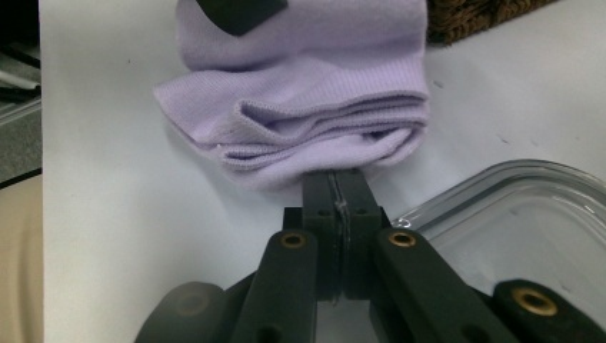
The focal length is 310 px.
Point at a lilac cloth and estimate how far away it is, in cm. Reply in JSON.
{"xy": [297, 102], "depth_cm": 9.2}
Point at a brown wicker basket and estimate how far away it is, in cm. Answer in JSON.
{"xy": [459, 17], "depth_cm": 13.1}
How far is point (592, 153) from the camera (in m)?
0.112
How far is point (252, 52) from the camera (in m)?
0.103
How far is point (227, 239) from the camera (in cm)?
11.2
